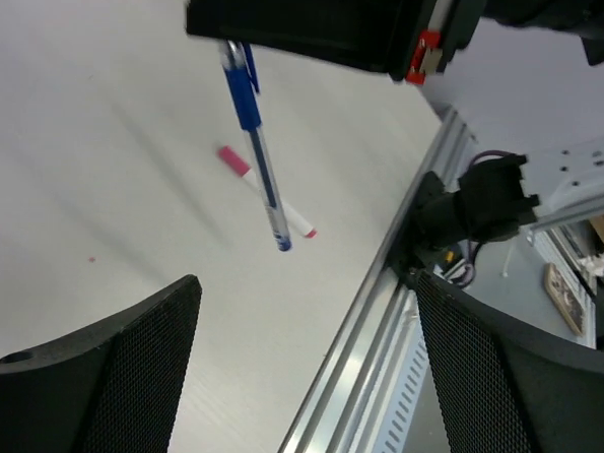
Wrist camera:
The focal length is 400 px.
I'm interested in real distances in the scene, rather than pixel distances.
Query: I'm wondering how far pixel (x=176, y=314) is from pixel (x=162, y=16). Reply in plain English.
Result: Close to 352 millimeters.
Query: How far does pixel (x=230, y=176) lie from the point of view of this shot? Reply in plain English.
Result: Looks like 371 millimeters.
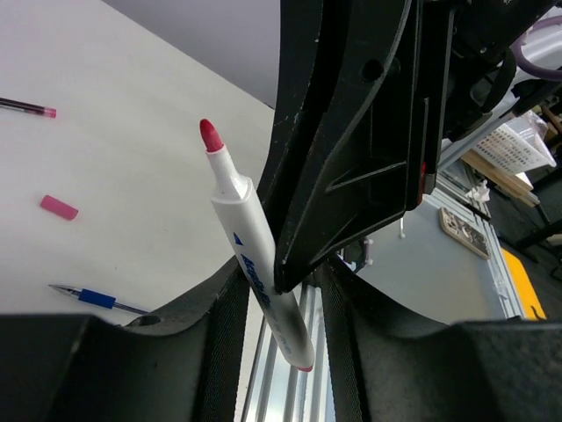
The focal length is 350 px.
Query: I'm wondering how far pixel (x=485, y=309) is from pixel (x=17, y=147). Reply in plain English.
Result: Close to 765 millimeters.
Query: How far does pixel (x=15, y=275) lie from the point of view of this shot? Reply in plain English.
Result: Looks like 286 millimeters.
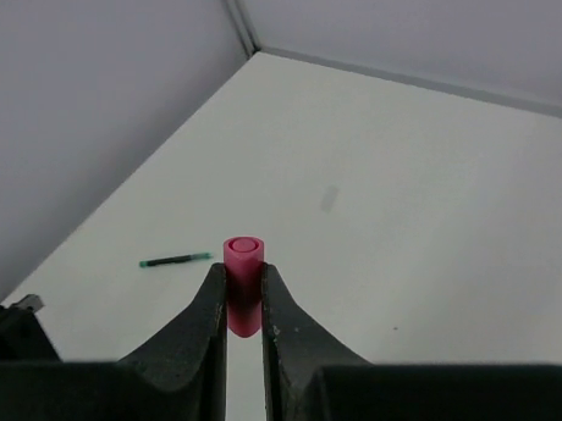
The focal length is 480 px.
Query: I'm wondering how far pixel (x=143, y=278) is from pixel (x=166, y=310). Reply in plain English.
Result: Close to 74 millimeters.
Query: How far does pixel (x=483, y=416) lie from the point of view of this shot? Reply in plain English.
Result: Looks like 34 millimeters.
